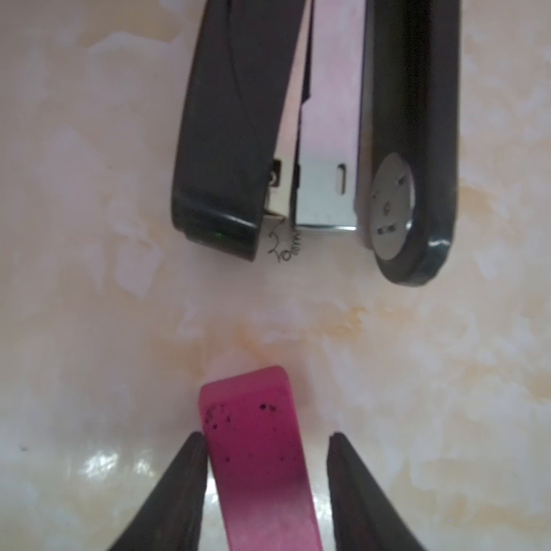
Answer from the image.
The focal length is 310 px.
fingertip distance (the stapler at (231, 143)) (inches): 3.3
distance, fingertips to the pink block (inches): 0.4
